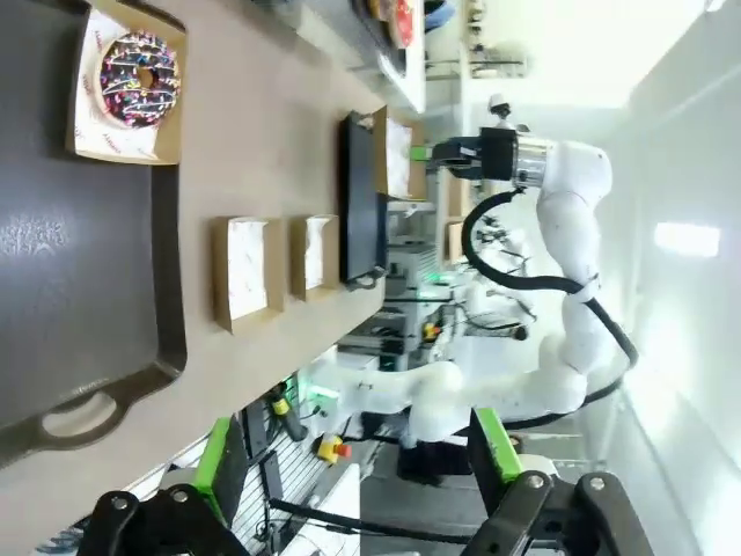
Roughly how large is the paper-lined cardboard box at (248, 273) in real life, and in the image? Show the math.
Actual size ~ 15.4 cm
Edge pixels: (248, 218), (248, 329)
Size in pixels = 329 - 218 = 111 px
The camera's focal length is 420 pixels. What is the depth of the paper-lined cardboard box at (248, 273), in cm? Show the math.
Distance from the camera = focal length * actual size / size in pixels = 420 * 15.4 / 111 = 58.3 cm
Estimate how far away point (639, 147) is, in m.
3.276
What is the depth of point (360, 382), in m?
1.083
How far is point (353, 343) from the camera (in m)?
2.782
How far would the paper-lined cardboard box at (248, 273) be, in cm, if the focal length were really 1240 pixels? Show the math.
Distance from the camera = focal length * actual size / size in pixels = 1240 * 15.4 / 111 = 172.0 cm
